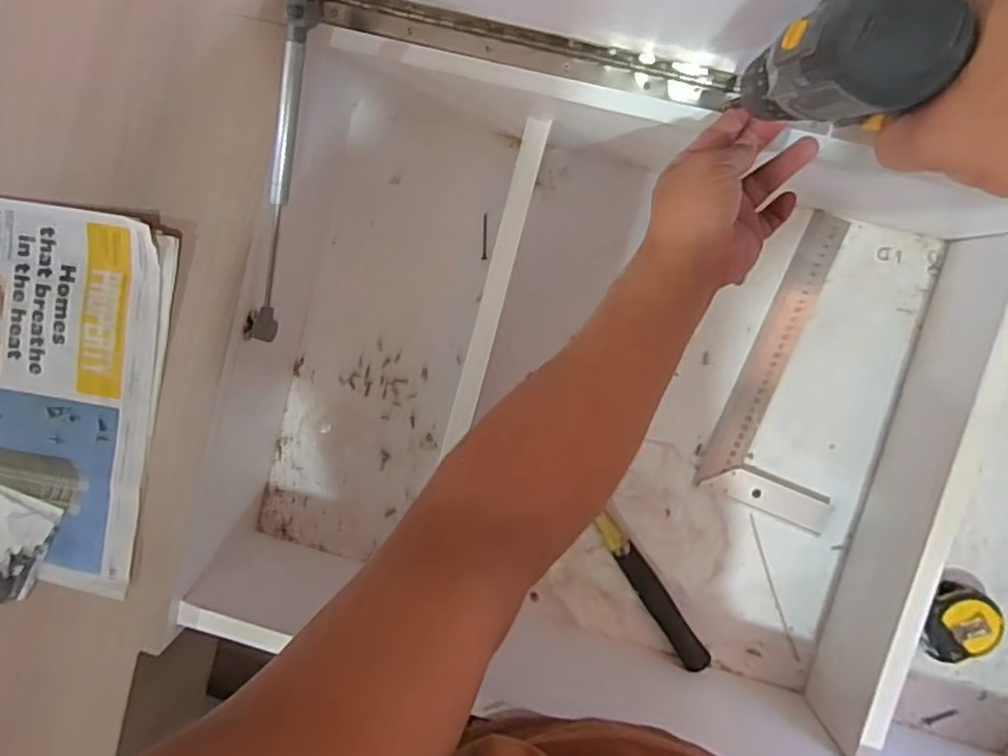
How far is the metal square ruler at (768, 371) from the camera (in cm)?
64.2
